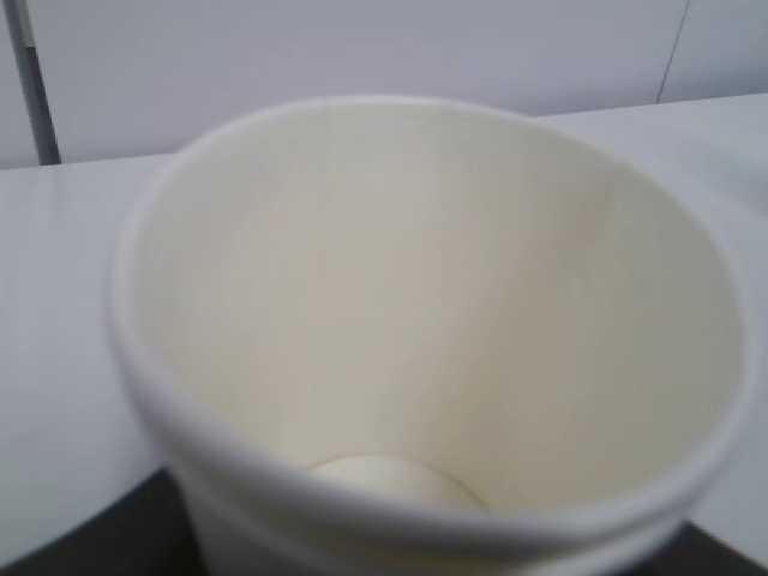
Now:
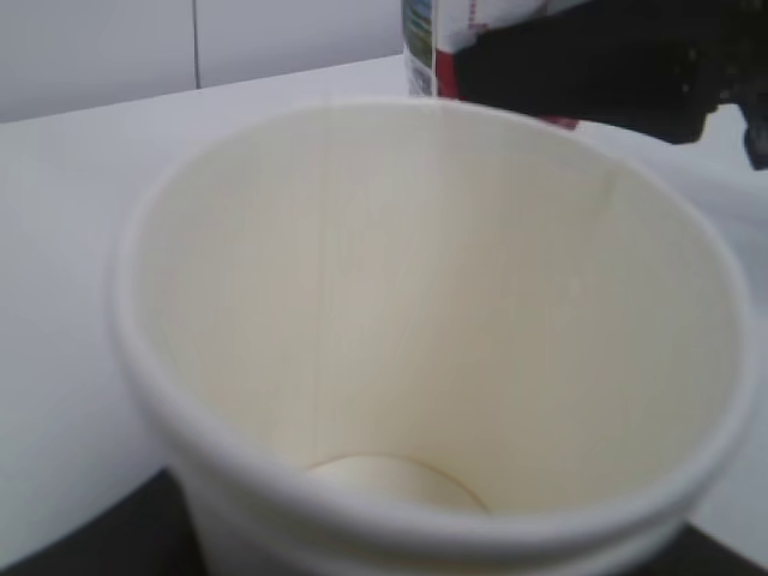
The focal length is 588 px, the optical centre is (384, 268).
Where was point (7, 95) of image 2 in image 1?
[528, 101]
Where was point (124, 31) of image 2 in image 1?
[623, 51]
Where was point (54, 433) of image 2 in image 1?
out of view
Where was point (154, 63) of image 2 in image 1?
[633, 81]
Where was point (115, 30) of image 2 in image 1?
[618, 50]
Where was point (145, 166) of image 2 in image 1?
[676, 175]
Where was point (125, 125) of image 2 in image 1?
[629, 136]
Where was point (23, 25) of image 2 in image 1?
[559, 43]
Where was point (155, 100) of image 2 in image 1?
[636, 115]
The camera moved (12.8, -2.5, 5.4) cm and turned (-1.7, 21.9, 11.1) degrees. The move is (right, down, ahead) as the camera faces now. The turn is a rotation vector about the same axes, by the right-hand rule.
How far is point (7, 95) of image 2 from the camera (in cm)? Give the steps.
In image 1: (528, 101)
Lens distortion: small
Without the rotation = (528, 101) rotated by (1.7, -21.9, -11.1) degrees = (265, 81)
Disparity in x = 265 - 7 = 258 px
Pixels from centre = 265 - 384 = -119 px
Depth = (focal length × move right - pixels from centre × move ahead) / disparity = (588 × 12.8 - (-119) × 5.4) / 258 = (7526.4 - (-642.6)) / 258 = 8169 / 258 = 31.7 cm
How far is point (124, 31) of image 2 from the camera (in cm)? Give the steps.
In image 1: (623, 51)
Lens distortion: small
Without the rotation = (623, 51) rotated by (1.7, -21.9, -11.1) degrees = (344, 26)
Disparity in x = 344 - 124 = 220 px
Pixels from centre = 344 - 384 = -40 px
Depth = (focal length × move right - pixels from centre × move ahead) / disparity = (588 × 12.8 - (-40) × 5.4) / 220 = (7526.4 - (-216)) / 220 = 7742.4 / 220 = 35.2 cm
